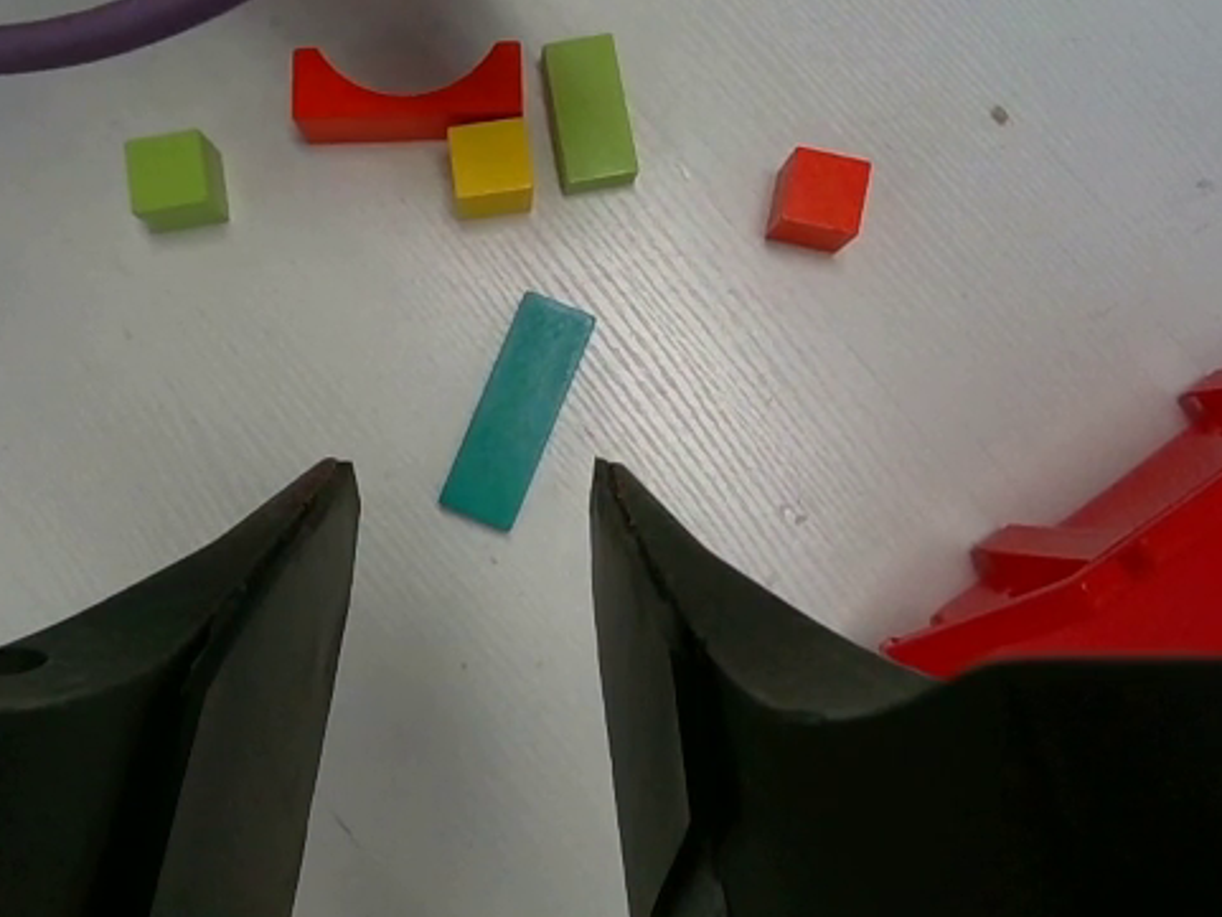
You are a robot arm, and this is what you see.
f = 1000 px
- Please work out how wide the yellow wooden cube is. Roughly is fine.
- ~1 inch
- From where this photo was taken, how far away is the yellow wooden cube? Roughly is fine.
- ~13 inches
